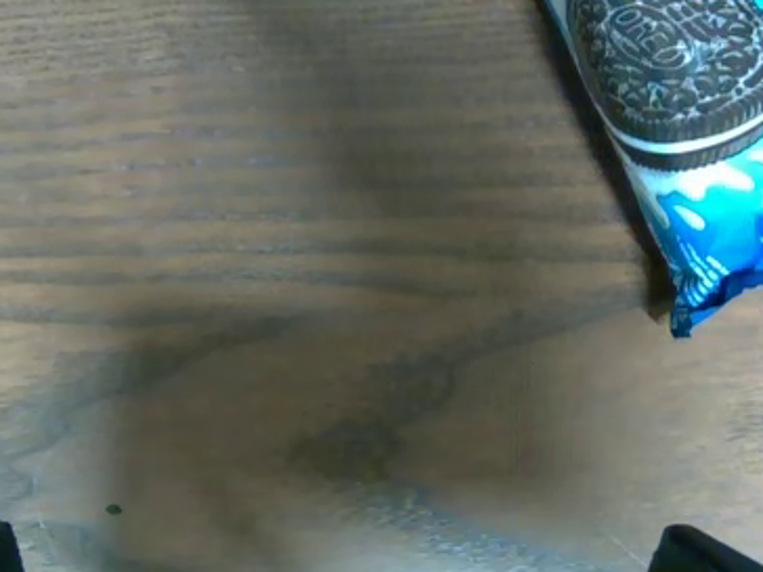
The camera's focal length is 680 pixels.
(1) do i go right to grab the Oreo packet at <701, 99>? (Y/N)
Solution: Y
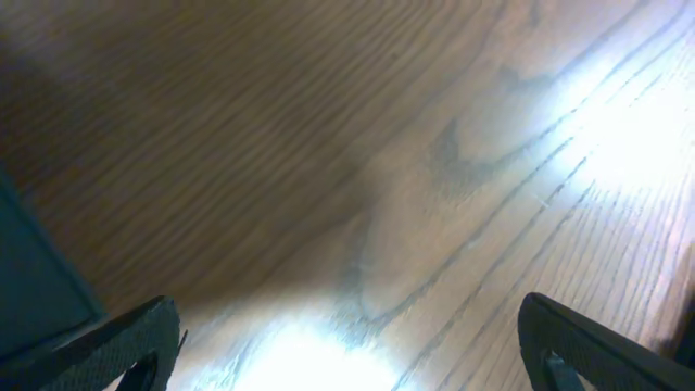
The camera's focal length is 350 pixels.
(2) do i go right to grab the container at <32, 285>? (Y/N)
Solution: N
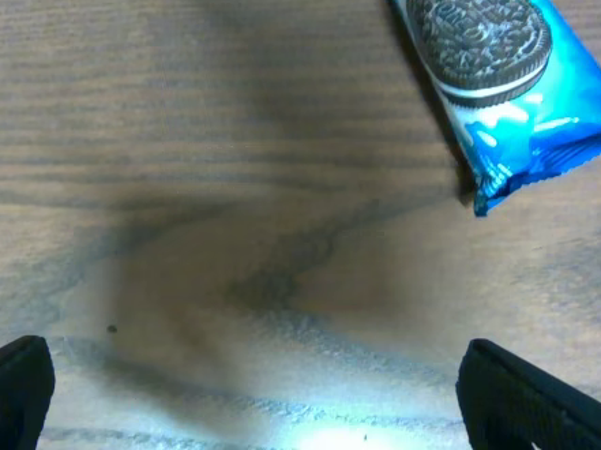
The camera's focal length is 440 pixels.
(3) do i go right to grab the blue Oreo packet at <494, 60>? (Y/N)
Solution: Y
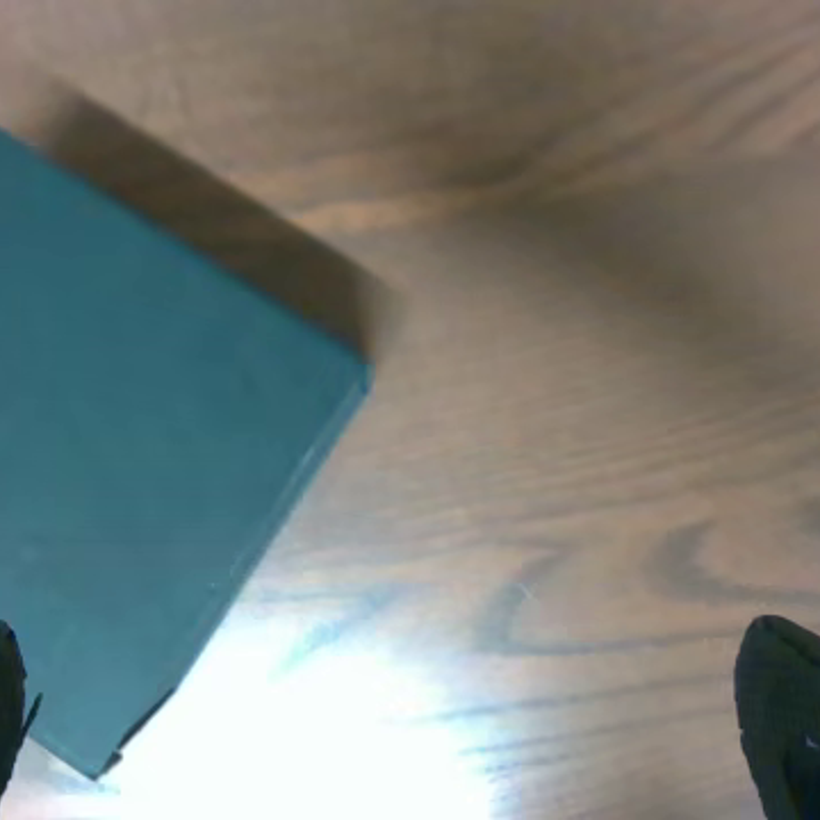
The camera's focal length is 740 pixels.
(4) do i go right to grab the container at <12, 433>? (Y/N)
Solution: N
